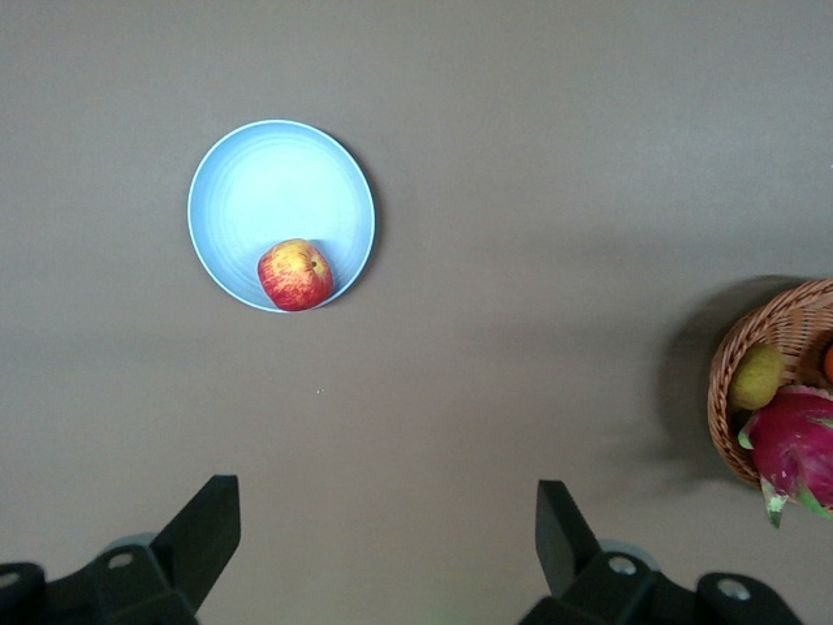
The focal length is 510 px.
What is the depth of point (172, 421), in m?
0.613
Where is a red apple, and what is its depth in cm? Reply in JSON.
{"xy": [296, 275], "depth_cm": 49.3}
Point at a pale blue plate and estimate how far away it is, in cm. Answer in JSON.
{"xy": [267, 189], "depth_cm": 54.1}
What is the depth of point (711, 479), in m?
0.603
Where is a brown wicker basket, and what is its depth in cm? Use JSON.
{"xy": [782, 319], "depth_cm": 53.9}
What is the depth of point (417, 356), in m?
0.582
